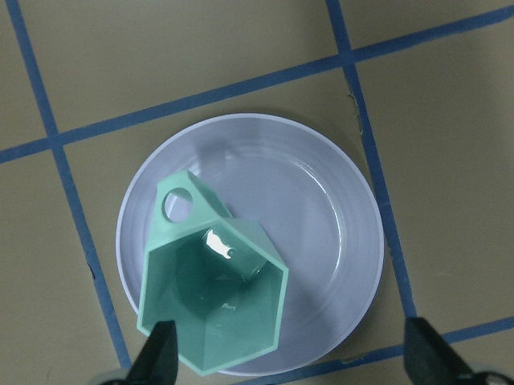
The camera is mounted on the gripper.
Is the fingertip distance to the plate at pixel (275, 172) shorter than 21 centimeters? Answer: Yes.
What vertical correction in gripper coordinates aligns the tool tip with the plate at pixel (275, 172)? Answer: Up by 6.0 centimeters.
